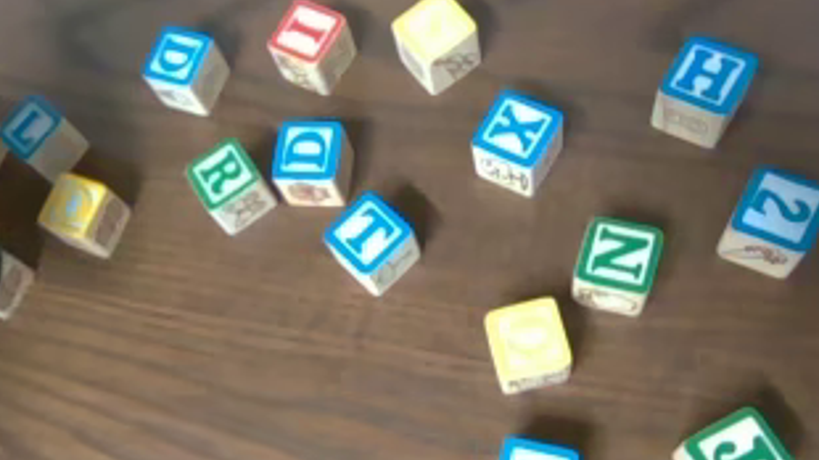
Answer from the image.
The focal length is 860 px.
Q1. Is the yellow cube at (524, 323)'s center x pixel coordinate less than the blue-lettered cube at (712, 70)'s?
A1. yes

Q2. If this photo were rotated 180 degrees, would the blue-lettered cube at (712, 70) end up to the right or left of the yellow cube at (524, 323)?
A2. left

